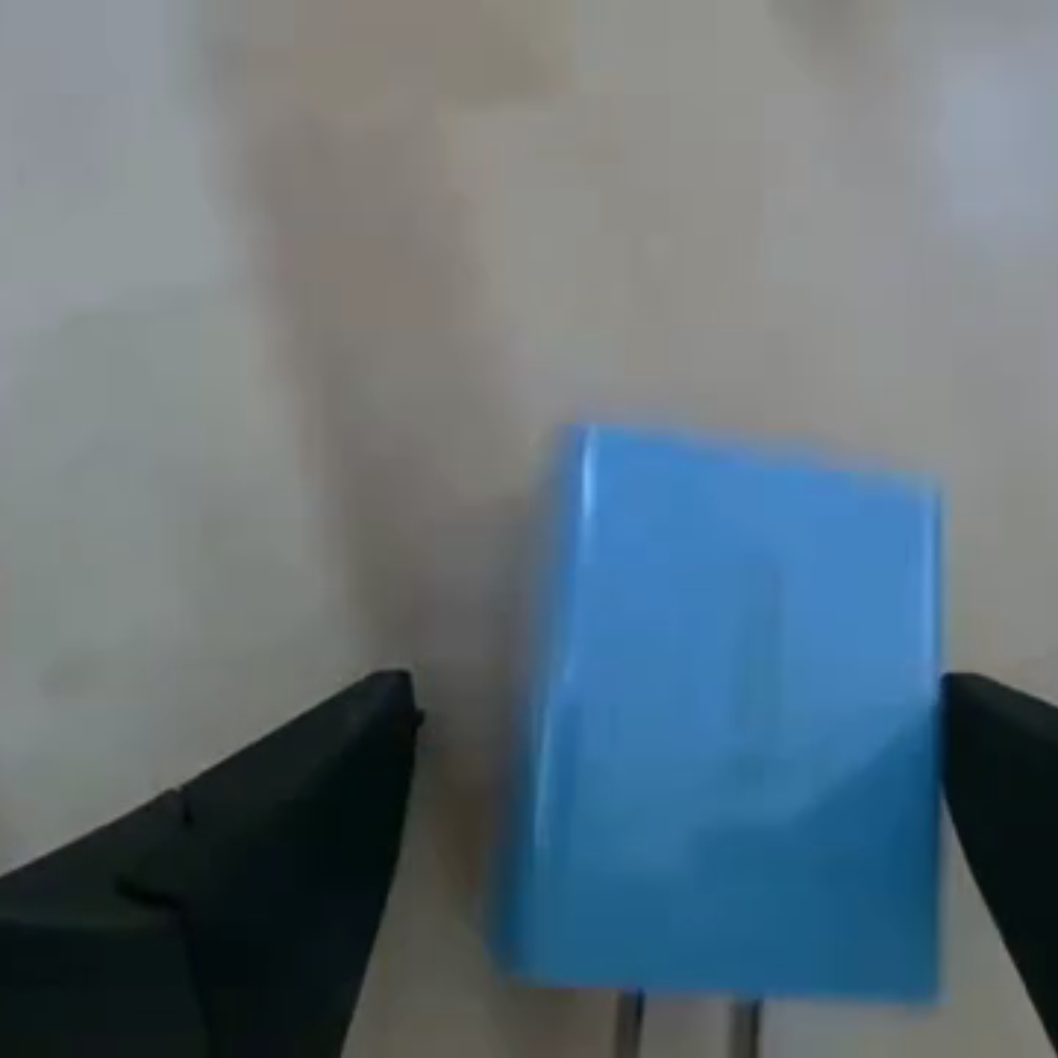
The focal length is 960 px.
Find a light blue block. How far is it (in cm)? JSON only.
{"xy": [724, 841], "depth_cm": 8.9}
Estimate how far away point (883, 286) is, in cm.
14.4
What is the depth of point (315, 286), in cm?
12.2
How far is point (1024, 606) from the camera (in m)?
0.136
